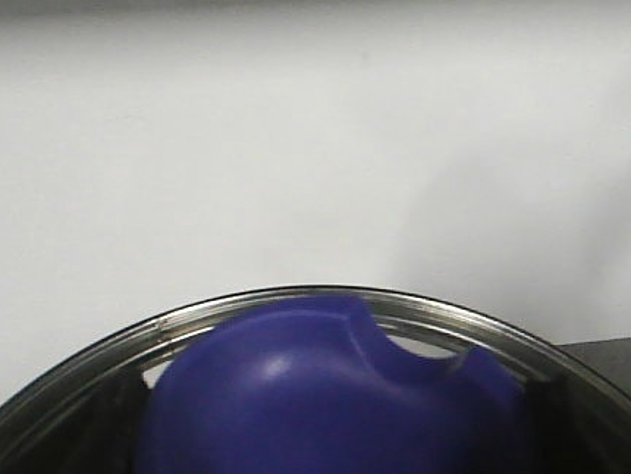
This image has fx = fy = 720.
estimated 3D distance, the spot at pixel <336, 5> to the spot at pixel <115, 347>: 25 cm
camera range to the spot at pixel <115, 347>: 18 cm
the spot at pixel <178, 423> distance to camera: 11 cm
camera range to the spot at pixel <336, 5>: 37 cm
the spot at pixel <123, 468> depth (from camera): 11 cm
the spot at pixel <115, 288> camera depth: 46 cm
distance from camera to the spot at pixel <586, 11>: 39 cm
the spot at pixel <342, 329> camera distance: 12 cm
